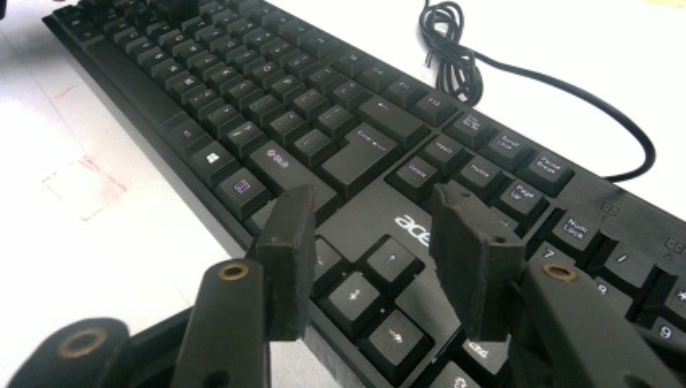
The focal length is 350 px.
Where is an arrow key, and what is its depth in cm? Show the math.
Location: (368, 286)
Opposite edges: (335, 321), (372, 287)
Size in pixels = √((372 − 335)² + (321 − 287)²) = 50 px
Real size ≈ 1.7 cm
Depth = focal length × real size ÷ size in pixels = 350 × 1.7 ÷ 50 = 11.9 cm
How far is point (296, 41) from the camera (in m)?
0.22
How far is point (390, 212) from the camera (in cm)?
14.3
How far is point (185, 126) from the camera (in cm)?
17.5
